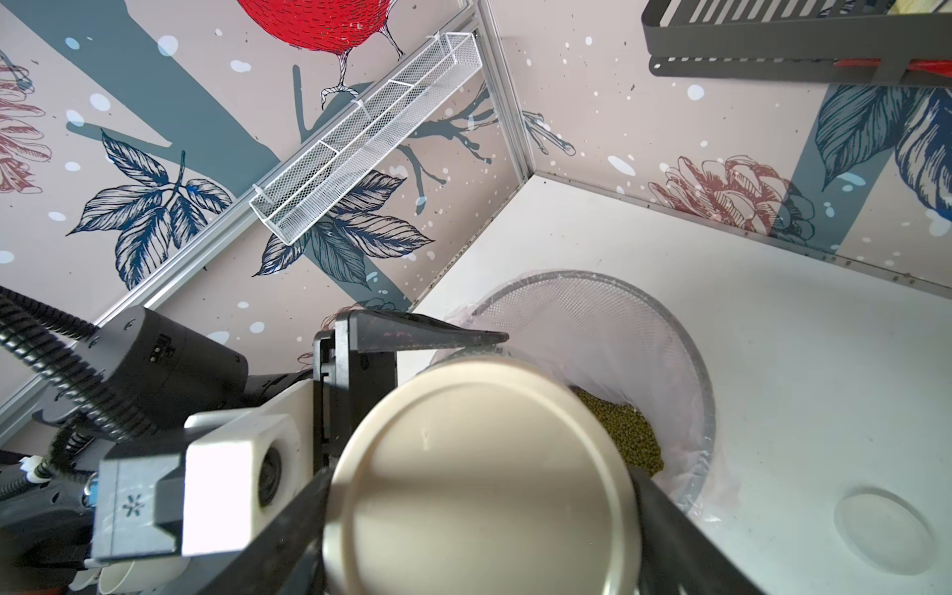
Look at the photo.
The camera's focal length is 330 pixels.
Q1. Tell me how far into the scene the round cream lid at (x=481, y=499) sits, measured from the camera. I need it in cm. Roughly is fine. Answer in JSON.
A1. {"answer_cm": 9}

